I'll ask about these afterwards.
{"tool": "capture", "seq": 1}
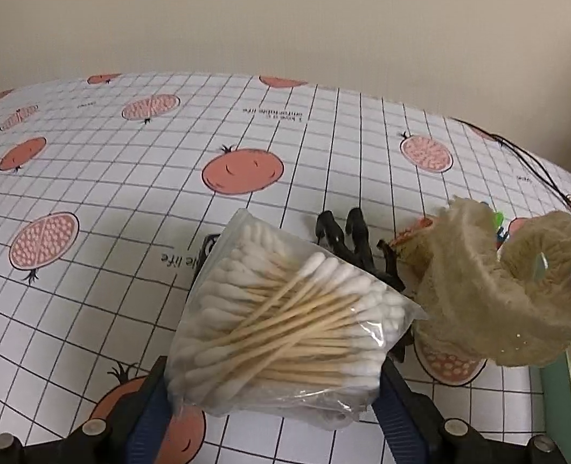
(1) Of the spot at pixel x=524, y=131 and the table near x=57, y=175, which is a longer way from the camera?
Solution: The spot at pixel x=524, y=131
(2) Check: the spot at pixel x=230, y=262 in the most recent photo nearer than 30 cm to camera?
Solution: Yep
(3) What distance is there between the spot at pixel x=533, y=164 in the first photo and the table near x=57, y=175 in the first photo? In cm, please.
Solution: 58.3 cm
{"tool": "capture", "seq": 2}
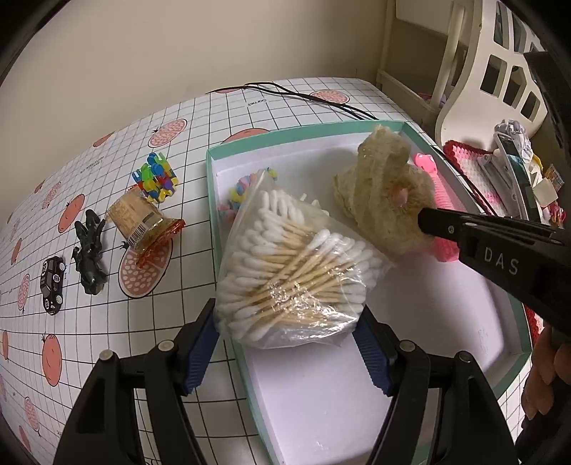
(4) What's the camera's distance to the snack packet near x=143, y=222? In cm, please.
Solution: 15.6 cm
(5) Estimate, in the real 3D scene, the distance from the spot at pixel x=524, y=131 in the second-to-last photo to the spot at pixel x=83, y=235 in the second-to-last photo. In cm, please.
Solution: 62.0 cm
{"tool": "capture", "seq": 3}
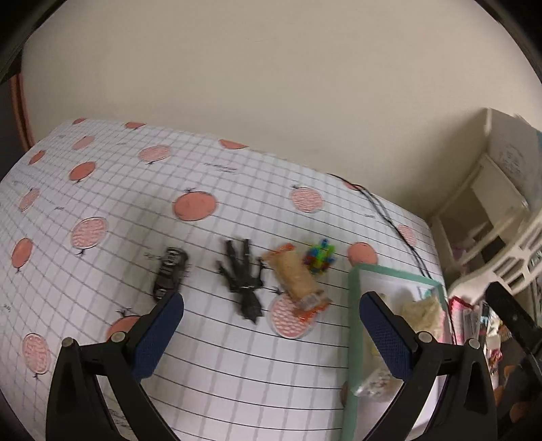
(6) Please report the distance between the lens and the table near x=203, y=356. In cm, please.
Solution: 18.9 cm
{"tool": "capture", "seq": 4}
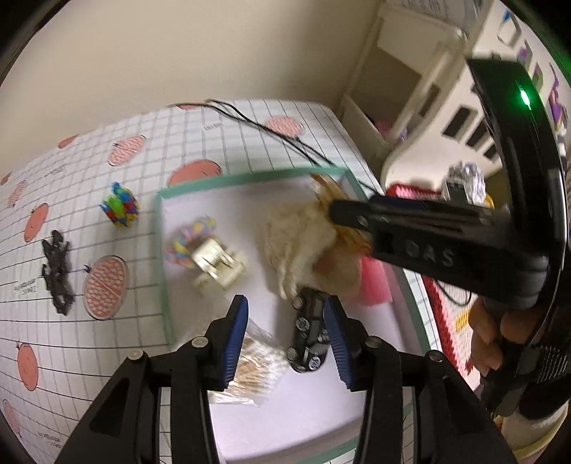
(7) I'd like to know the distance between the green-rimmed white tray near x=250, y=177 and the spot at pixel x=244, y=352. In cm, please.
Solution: 17.5 cm
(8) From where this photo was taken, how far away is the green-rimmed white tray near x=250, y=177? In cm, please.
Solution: 23.0 cm
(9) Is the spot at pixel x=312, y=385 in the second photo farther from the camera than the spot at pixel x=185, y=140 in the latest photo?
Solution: Nope
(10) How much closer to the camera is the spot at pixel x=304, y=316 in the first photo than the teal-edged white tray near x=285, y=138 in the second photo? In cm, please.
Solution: 9.9 cm
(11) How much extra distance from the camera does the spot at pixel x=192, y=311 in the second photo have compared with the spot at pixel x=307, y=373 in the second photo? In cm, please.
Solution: 2.3 cm
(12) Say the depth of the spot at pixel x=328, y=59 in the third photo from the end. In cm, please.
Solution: 34.5 cm
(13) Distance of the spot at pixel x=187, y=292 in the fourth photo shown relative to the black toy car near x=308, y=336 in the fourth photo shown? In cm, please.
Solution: 11.4 cm
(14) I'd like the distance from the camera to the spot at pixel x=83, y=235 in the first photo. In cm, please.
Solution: 22.5 cm
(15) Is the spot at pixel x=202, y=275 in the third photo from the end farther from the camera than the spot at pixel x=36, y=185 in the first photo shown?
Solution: Nope
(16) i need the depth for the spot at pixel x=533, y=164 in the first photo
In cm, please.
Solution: 36.5 cm
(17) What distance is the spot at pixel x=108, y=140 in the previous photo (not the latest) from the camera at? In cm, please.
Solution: 35.4 cm
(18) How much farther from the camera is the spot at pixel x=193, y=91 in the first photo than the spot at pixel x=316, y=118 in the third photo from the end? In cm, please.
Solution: 13.3 cm
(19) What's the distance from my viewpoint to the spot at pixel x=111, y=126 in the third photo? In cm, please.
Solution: 39.0 cm
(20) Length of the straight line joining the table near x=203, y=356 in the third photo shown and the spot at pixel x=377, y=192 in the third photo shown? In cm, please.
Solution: 56.9 cm
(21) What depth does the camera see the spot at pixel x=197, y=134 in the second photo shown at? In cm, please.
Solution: 25.1 cm
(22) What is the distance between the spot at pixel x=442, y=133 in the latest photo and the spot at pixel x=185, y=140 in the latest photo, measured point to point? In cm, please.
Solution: 37.5 cm
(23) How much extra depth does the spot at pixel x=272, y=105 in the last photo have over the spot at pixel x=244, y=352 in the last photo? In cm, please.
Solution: 20.5 cm
